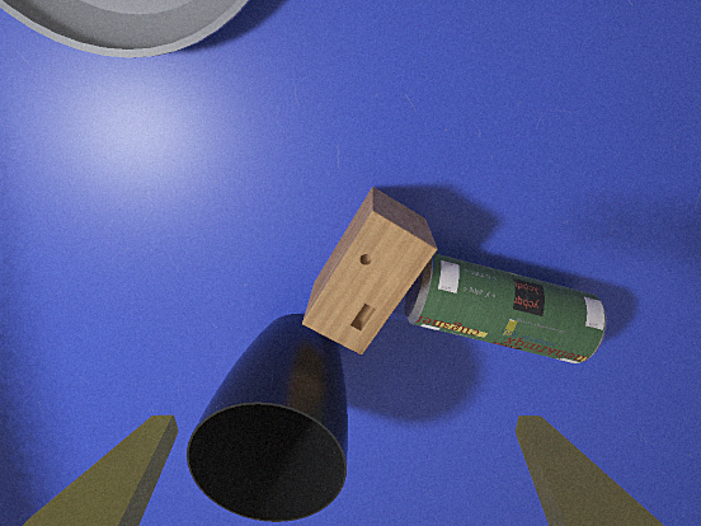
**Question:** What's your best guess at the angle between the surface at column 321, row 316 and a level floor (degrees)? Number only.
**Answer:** 0

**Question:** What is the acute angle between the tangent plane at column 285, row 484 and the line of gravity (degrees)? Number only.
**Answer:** 3

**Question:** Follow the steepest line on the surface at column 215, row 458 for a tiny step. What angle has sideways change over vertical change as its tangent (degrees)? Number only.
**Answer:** 2

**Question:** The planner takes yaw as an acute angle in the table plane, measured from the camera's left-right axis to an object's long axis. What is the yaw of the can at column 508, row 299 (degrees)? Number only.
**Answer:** 14

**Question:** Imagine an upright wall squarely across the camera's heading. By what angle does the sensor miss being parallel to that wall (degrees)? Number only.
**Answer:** 69

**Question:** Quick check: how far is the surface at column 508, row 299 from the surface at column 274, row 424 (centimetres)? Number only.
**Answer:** 20

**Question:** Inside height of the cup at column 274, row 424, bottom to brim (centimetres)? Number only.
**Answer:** 13

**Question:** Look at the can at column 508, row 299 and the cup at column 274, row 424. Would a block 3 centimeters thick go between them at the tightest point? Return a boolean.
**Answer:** true

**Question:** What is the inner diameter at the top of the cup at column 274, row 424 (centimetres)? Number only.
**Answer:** 9

